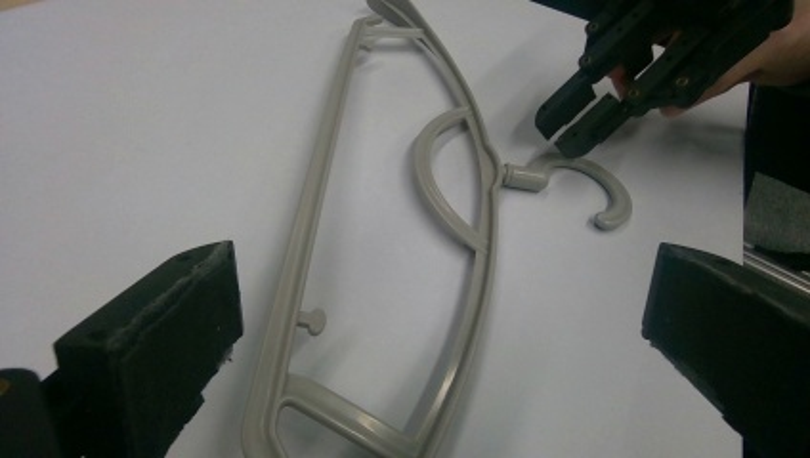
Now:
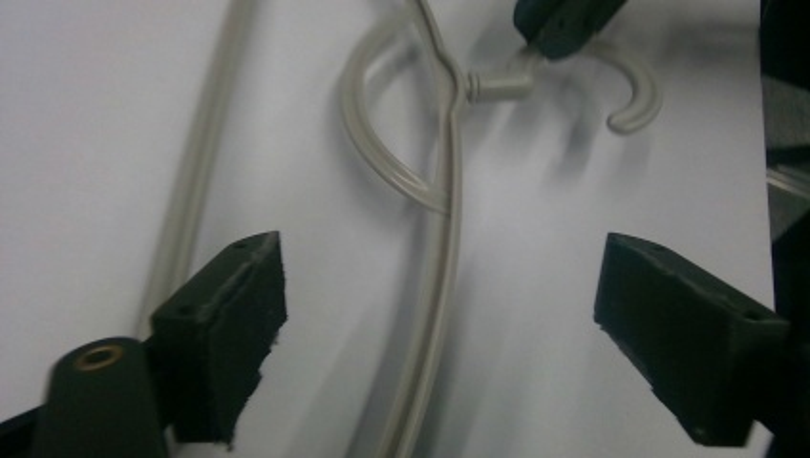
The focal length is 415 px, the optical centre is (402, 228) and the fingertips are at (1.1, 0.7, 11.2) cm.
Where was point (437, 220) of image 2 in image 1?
[481, 258]
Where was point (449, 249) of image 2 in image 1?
[488, 280]
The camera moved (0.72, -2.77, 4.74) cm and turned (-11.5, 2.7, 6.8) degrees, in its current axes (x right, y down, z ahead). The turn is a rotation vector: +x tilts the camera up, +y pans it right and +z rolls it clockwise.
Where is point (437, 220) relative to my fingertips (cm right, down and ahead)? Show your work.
In image 1: (481, 258)
Lens distortion: small
Without the rotation = (481, 258) rotated by (11.5, -2.7, -6.8) degrees = (459, 166)
Shift in y = 166 - 220 = -54 px
Pixels from centre = 166 - 228 = -62 px
Depth = (focal length * move down - pixels from centre * move ahead) / shift = (415 * (-2.77) - (-62) * 4.74) / (-54) = (-1149.55 - (-293.88)) / (-54) = -855.67 / (-54) = 15.8 cm
Right of the camera = (x - centre x) * depth / focal length = (437 - 402) * 15.8 / 415 = 1.3 cm
Down from the camera = (y - centre y) * depth / focal length = (220 - 228) * 15.8 / 415 = -0.3 cm
Offset = (right, down, depth) - fingertips = (1.3, -0.3, 15.8) - (1.1, 0.7, 11.2) = (0.2, -1.0, 4.6) cm
Between the fingers? no
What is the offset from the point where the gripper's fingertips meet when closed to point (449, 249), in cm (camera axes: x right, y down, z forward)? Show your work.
In image 1: (488, 280)
Lens distortion: small
Without the rotation = (488, 280) rotated by (11.5, -2.7, -6.8) degrees = (468, 187)
Shift in y = 187 - 249 = -62 px
Pixels from centre = 187 - 228 = -41 px
Depth = (focal length * move down - pixels from centre * move ahead) / shift = (415 * (-2.77) - (-41) * 4.74) / (-62) = (-1149.55 - (-194.34)) / (-62) = -955.21 / (-62) = 15.4 cm
Right of the camera = (x - centre x) * depth / focal length = (449 - 402) * 15.4 / 415 = 1.7 cm
Down from the camera = (y - centre y) * depth / focal length = (249 - 228) * 15.4 / 415 = 0.8 cm
Offset = (right, down, depth) - fingertips = (1.7, 0.8, 15.4) - (1.1, 0.7, 11.2) = (0.6, 0.1, 4.2) cm
Between the fingers? no
